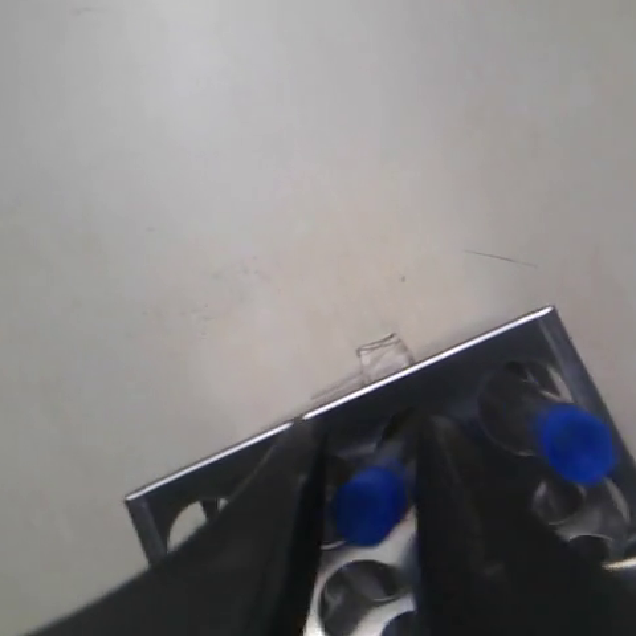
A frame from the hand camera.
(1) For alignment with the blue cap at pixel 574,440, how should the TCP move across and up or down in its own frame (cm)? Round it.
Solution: Right: 3 centimetres, up: 1 centimetre
